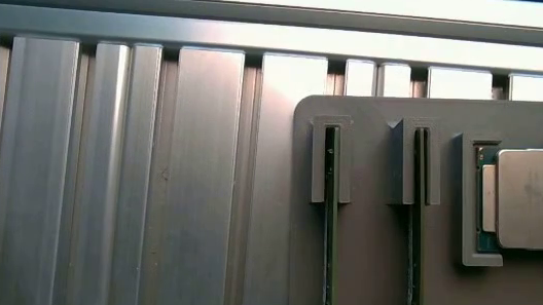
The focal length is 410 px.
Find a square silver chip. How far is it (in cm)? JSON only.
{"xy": [540, 212], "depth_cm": 17.1}
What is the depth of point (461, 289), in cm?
18.2
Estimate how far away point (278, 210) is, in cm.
18.9
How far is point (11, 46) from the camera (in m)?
0.195
